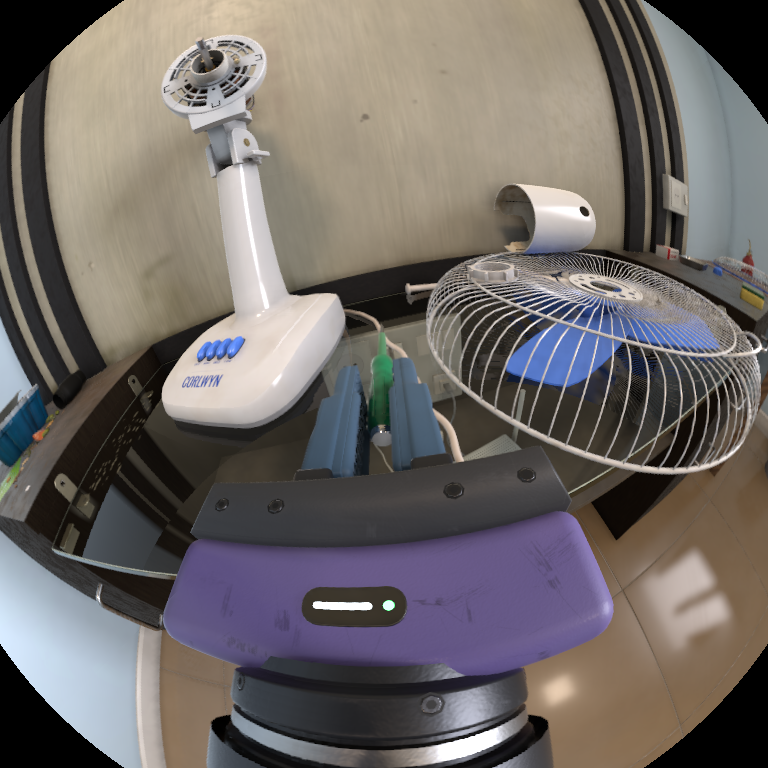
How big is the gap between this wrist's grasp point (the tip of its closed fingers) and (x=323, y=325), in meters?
0.160

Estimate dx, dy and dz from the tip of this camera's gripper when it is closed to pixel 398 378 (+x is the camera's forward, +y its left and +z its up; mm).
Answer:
(-27, -9, 3)

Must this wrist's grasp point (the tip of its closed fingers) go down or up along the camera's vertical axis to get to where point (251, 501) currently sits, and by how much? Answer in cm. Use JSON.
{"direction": "down", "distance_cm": 3.1}

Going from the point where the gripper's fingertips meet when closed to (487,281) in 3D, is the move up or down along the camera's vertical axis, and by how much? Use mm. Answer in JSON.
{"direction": "up", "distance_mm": 106}

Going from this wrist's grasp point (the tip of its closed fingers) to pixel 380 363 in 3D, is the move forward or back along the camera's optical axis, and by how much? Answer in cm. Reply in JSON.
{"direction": "forward", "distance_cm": 1.9}

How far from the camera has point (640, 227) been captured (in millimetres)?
427

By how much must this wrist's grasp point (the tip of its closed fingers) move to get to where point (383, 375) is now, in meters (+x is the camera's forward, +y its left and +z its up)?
(0.007, -0.002, 0.005)

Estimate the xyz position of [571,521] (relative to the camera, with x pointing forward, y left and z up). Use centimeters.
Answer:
(4.3, -3.8, -2.8)

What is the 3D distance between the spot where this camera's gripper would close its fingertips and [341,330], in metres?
0.205

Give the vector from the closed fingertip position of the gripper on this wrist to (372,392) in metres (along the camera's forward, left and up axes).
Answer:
(-0.002, 0.004, -0.004)

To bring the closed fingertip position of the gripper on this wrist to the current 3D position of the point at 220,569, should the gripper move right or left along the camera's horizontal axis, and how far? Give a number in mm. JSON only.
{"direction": "left", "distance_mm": 34}

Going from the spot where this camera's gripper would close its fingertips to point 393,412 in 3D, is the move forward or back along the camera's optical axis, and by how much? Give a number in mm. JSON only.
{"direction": "back", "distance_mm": 47}

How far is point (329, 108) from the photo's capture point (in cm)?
27.4

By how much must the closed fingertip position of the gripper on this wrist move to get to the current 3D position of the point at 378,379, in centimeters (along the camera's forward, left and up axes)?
(0.4, 0.1, 0.3)

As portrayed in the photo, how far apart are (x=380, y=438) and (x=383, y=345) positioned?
89 mm

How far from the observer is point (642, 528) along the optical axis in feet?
1.817

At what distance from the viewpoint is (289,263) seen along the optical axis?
0.409 meters

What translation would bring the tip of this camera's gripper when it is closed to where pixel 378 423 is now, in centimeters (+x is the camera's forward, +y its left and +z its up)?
(-2.4, 0.0, -1.8)
